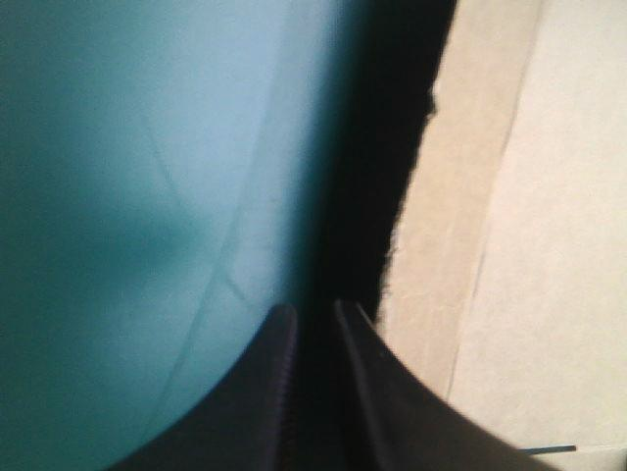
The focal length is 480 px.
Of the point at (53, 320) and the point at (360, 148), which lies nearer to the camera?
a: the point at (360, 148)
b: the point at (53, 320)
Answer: b
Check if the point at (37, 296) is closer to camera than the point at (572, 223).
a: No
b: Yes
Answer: b
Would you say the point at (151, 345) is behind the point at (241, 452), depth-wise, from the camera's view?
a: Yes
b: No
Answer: a
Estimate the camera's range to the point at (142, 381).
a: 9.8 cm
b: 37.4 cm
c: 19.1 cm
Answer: c
